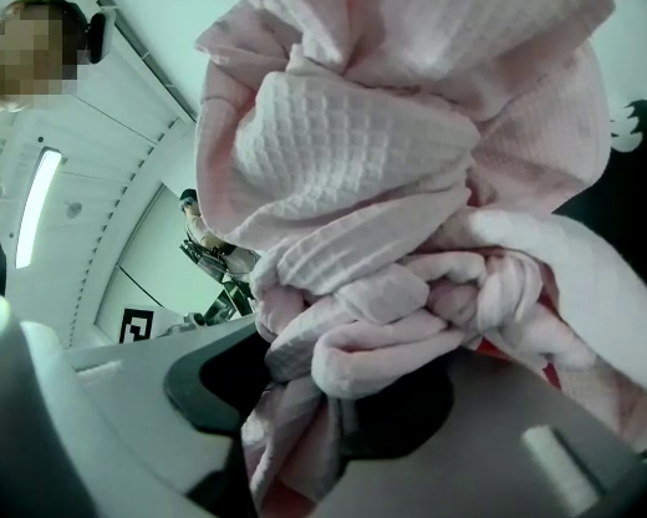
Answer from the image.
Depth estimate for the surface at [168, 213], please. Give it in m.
Roughly 2.3 m
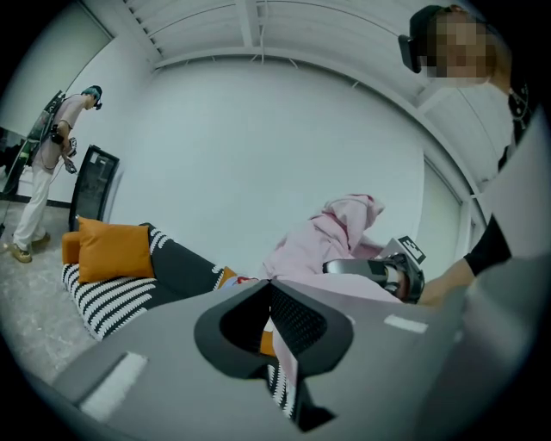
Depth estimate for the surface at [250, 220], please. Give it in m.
Roughly 0.8 m
